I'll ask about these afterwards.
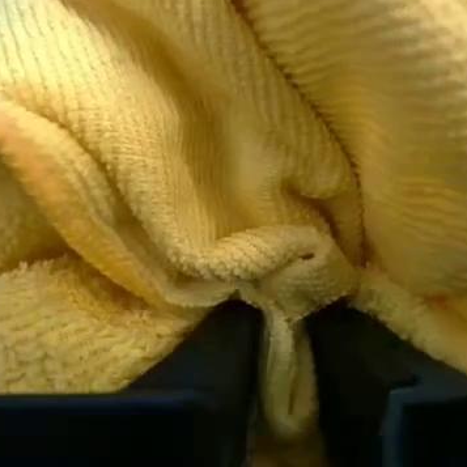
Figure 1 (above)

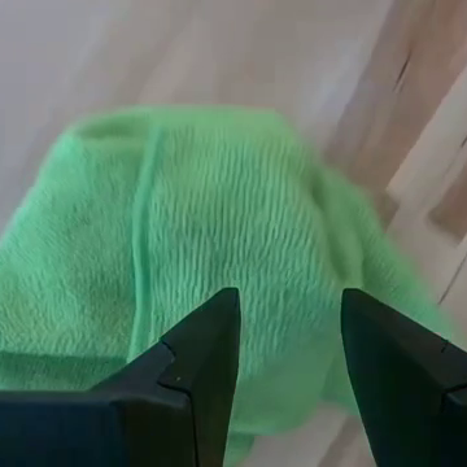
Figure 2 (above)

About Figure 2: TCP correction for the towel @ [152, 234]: left by 0.04 m / up by 0.01 m
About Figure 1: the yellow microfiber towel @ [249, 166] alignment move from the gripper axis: left by 0.01 m / up by 0.04 m
